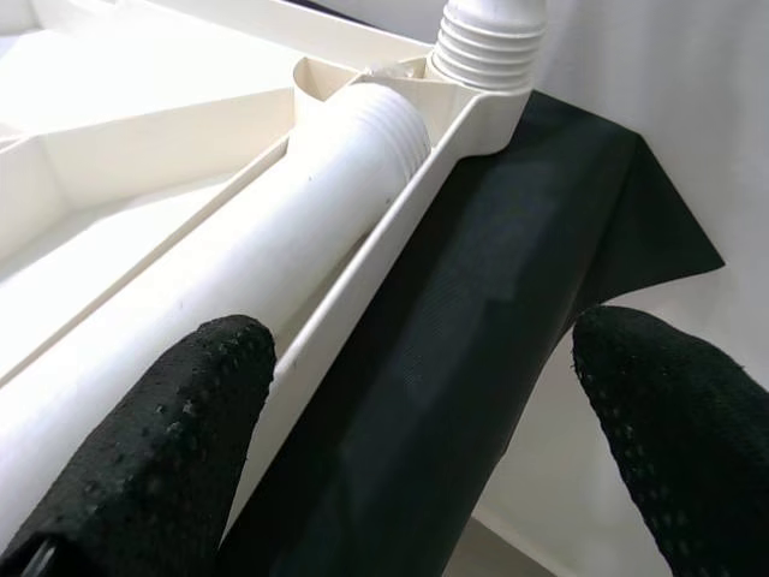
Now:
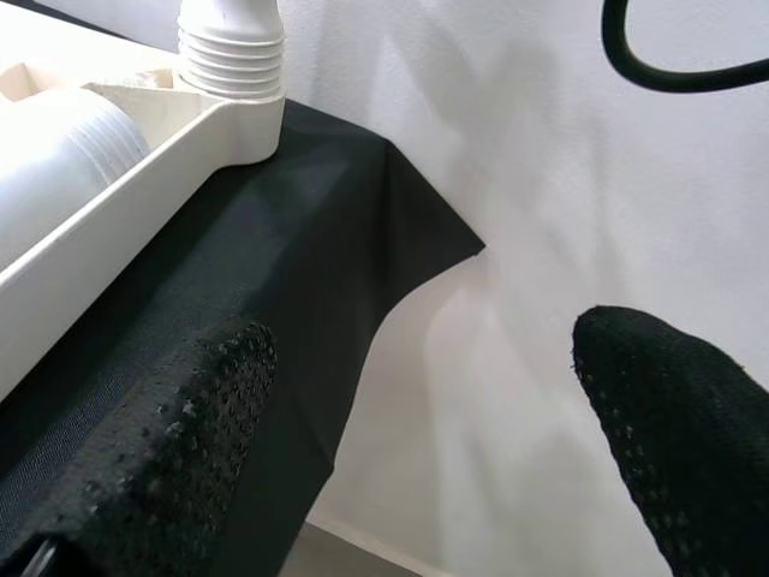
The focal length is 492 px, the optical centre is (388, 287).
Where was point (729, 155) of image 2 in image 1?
out of view
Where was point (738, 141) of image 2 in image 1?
out of view
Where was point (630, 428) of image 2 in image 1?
on the gripper
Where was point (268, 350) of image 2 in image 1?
on the gripper
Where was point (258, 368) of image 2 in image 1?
on the gripper
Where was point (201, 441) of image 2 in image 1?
on the gripper
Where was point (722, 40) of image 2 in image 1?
out of view
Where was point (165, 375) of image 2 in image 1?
on the gripper
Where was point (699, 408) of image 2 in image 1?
on the gripper
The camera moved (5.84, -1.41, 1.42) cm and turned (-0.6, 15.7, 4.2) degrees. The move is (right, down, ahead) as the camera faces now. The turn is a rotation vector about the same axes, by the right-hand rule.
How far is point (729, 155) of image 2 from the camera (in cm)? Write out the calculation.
In image 1: out of view, so can't triangulate
Depth ~ 27.7 cm
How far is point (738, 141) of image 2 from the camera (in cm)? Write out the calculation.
In image 1: out of view, so can't triangulate
Depth ~ 27.2 cm
